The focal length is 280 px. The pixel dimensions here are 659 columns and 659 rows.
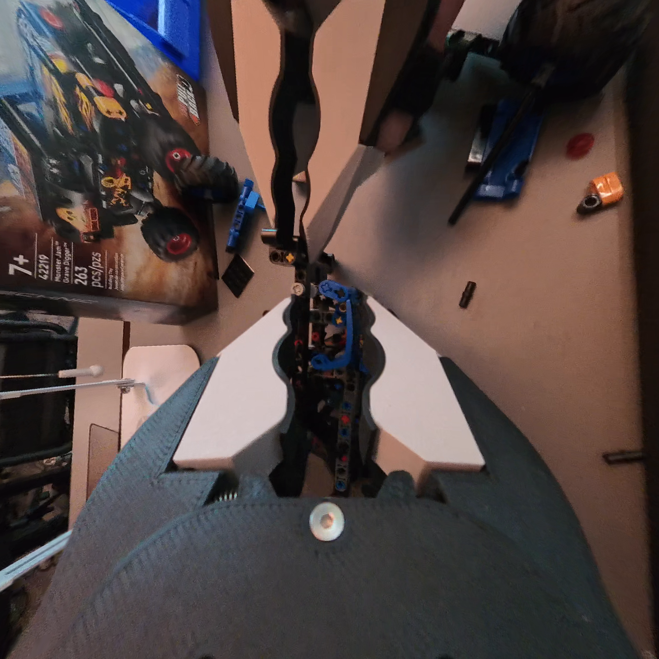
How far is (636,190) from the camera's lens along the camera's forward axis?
0.135 metres

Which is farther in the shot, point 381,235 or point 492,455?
point 381,235

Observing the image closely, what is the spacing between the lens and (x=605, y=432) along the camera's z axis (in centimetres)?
14.0

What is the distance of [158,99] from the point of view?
26.5 cm

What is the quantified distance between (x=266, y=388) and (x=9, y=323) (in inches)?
63.07

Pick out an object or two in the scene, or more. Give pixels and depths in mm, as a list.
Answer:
- black-and-blue brick model (335, 342): 149 mm
- toy box (103, 178): 215 mm
- desk (517, 356): 160 mm

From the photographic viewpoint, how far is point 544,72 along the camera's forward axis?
136 millimetres

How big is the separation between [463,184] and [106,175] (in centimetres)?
26.6

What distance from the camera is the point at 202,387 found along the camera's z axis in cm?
8.2

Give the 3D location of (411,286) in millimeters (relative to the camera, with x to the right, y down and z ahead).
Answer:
(57, -30, 193)

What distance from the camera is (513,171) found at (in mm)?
154

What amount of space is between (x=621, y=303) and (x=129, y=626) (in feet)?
0.685

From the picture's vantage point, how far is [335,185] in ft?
0.401

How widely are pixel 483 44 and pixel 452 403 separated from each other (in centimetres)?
21.7

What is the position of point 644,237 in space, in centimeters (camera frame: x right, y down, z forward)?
(15.0, -4.4, 13.1)

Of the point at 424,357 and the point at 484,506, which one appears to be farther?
the point at 424,357

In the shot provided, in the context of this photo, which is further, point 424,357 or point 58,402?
point 58,402

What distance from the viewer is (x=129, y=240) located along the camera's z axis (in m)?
0.225
